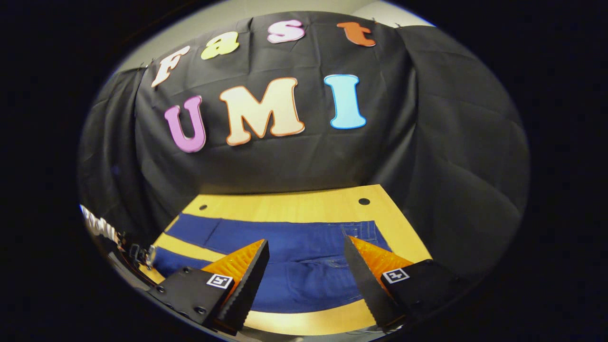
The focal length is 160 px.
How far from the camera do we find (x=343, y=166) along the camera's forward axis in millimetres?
712

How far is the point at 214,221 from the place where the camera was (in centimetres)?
59.8

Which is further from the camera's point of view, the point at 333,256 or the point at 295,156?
the point at 295,156

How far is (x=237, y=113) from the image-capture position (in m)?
0.566

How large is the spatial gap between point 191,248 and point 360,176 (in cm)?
89.7

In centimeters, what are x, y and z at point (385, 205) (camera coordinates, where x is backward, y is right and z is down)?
(-59.9, 36.5, 15.5)

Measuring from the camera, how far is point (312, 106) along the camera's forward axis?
0.579 m

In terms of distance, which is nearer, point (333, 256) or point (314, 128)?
point (333, 256)

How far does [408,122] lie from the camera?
2.023ft

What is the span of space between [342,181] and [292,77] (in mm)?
609

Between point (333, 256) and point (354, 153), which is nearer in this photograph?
point (333, 256)

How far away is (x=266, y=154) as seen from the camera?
0.665m

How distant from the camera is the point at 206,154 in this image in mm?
638

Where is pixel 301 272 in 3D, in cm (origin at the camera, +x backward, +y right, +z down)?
(-35.3, -0.9, 31.8)

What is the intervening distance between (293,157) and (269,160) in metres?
0.112

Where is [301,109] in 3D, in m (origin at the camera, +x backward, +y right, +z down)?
(-0.583, -0.013, -0.311)

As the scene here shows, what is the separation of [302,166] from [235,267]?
63.1 centimetres

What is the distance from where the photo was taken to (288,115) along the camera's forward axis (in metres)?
0.590

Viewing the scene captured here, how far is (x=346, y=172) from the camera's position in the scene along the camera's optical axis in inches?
28.78

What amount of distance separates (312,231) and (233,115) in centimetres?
63.3

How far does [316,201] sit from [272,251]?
347 mm
